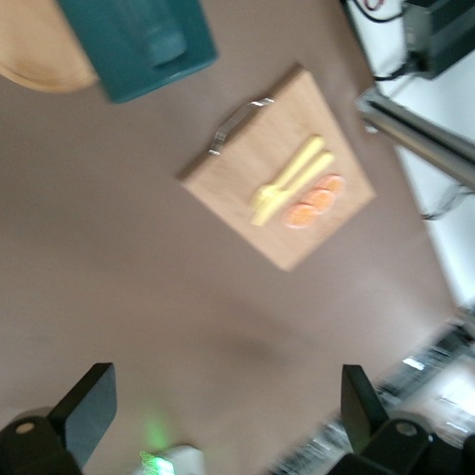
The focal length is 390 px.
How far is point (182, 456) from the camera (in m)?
1.115
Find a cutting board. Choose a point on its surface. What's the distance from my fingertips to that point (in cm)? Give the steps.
Where the fingertips would meet: pixel (228, 386), depth ≈ 16.4 cm
Cutting board: pixel (224, 180), depth ≈ 58.7 cm
Forward = object depth - fingertip depth = 58.7 - 16.4 = 42.3 cm
Right of the fingertips ≈ -3.3 cm
Down from the fingertips ≈ -15.6 cm
Straight-line distance = √(forward² + right² + down²) = √(42.3² + (-3.3)² + (-15.6)²) = 45.2 cm
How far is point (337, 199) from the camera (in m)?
0.738
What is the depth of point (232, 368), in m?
0.987
